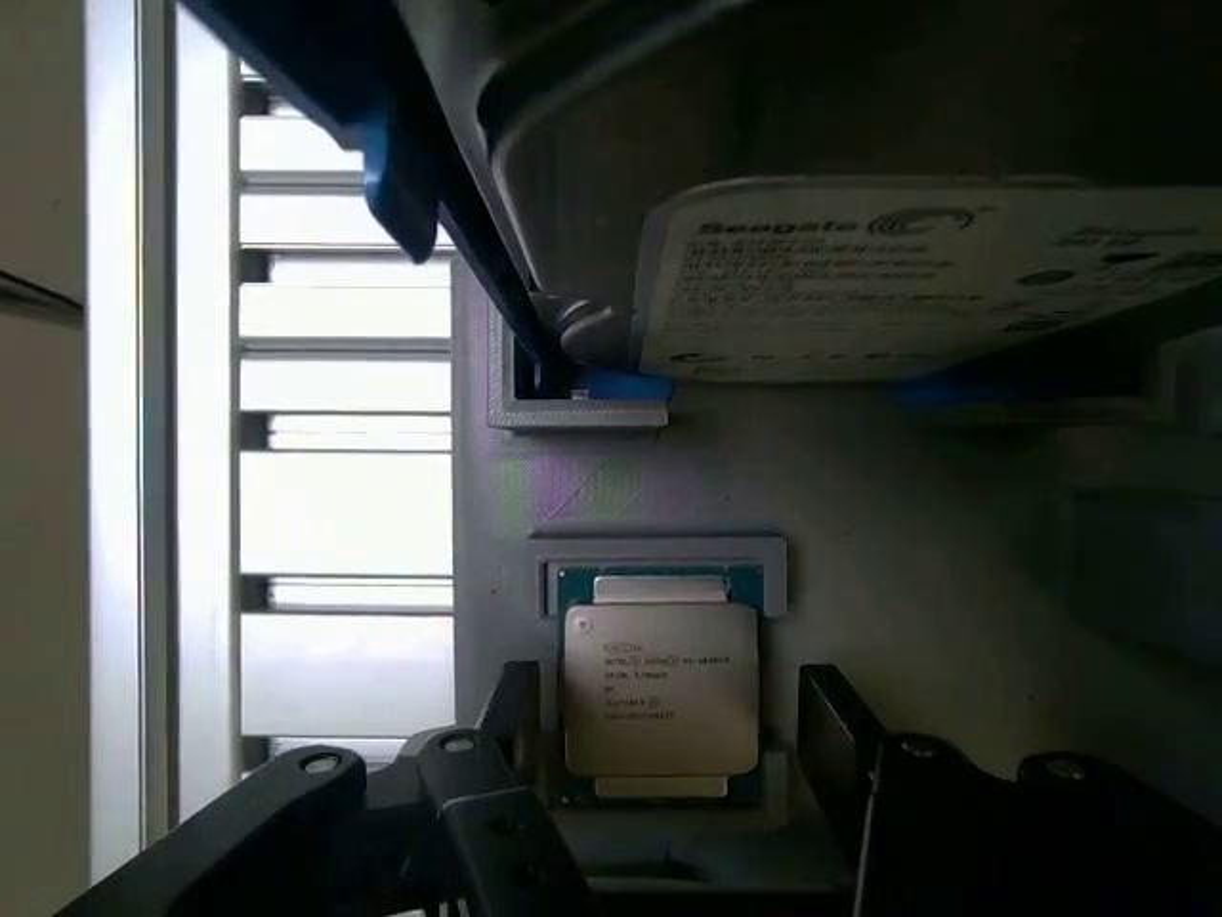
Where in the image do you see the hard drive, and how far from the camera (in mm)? (898, 277), 75 millimetres
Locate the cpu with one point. (659, 688)
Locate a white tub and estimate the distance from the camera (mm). The camera can't see the white tub from here.
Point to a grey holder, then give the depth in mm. (774, 575), 162 millimetres
